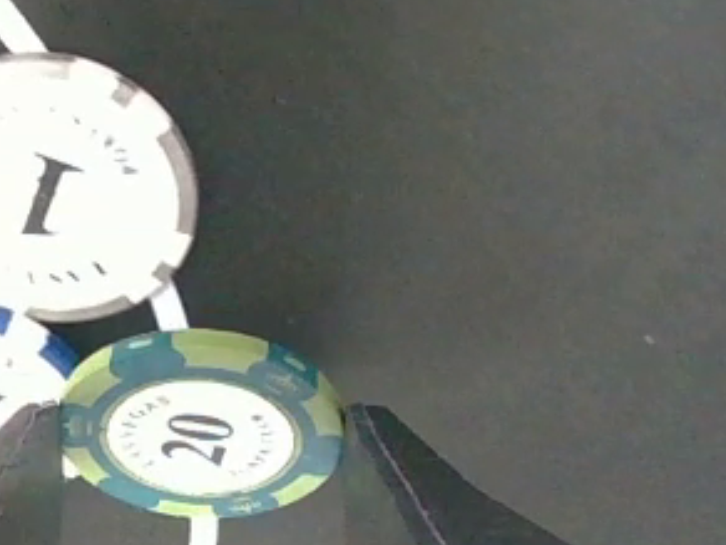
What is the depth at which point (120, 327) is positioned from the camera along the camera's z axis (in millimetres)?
155

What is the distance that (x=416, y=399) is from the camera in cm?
16.7

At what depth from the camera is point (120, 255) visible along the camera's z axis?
14.7 centimetres

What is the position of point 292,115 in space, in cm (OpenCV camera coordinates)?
(-1.0, -2.0, 14.0)

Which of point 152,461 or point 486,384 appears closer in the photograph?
point 152,461

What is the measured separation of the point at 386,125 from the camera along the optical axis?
0.14 meters

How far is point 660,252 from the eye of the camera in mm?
156

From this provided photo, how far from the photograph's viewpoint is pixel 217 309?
15.5 cm

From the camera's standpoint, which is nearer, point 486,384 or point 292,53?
point 292,53

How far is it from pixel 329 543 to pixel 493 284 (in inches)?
2.22

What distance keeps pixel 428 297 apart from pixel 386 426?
0.103 feet

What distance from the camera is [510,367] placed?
0.17m

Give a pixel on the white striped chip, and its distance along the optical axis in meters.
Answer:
(48, 187), 0.140 meters

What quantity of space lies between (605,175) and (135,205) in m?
0.06

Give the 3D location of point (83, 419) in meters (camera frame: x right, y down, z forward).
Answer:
(-0.037, 0.019, 0.138)

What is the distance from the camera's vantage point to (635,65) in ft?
0.46
